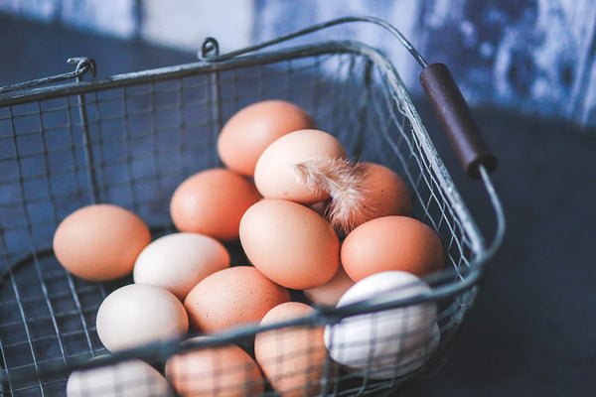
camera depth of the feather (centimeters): 53.3
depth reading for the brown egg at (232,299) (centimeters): 52.4
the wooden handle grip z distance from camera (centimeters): 48.8
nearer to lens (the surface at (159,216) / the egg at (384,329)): egg at (384,329)
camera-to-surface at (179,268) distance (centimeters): 55.4
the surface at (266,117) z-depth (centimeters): 59.1
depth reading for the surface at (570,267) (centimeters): 66.4
